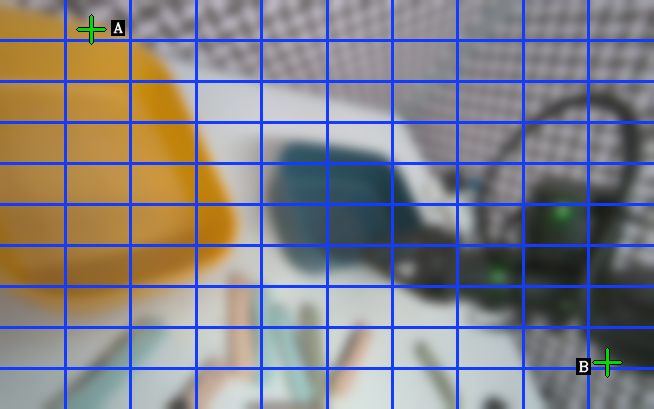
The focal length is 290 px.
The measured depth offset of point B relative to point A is 271 millimetres.
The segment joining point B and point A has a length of 923 millimetres.
